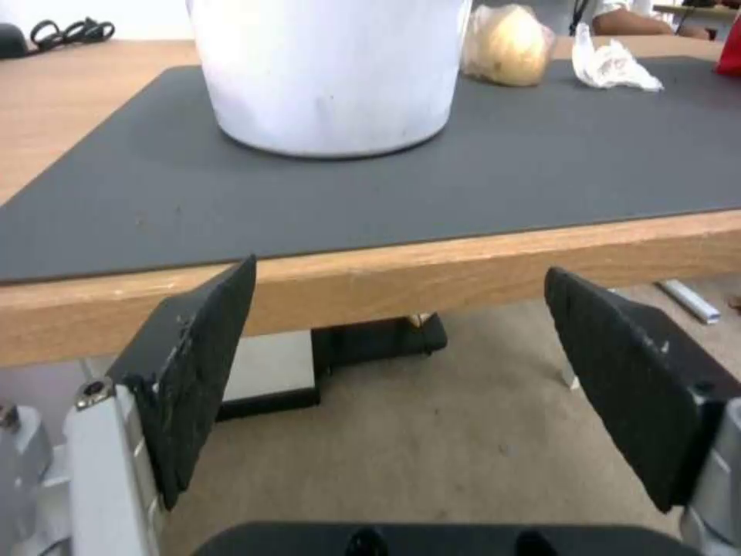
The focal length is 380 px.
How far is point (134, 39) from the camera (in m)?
0.663
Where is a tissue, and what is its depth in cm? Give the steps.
Pixel: (608, 66)
Edges: (573, 47), (654, 91)
Apparent size = sqrt((654 - 573)**2 + (91 - 47)**2) = 92 px
True size ~ 9.6 cm
Depth = focal length * true size / apparent size = 380 * 9.6 / 92 = 39.7 cm
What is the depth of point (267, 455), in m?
1.012
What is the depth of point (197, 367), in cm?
8.9
